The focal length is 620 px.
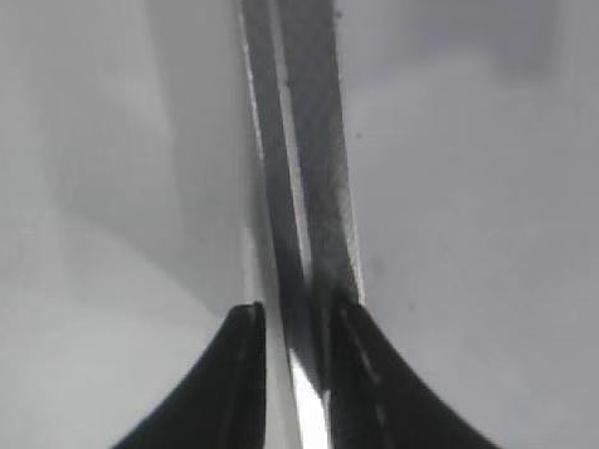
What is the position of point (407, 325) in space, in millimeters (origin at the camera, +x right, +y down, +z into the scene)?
(24, 22, 138)

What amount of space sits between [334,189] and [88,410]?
2.79 inches

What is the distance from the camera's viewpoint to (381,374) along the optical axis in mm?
91

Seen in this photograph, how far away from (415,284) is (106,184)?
0.222 ft

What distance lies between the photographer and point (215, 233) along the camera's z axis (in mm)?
123

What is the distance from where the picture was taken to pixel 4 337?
0.416 ft

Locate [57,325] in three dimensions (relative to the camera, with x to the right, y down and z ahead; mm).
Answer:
(-49, 20, 127)

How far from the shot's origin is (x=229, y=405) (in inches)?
3.27

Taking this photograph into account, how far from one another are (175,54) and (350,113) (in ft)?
0.112

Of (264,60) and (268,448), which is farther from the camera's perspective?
(268,448)

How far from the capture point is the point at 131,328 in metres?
0.128

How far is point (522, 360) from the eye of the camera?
0.147 meters

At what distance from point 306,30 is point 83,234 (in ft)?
0.189

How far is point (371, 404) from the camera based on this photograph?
8.4cm

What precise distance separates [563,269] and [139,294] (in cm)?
9.2

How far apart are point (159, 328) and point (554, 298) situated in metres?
0.087

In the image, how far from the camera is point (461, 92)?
4.67 inches

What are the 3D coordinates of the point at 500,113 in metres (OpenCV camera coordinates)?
(0.039, -0.022, 0.122)

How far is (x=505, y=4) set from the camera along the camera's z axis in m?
0.113
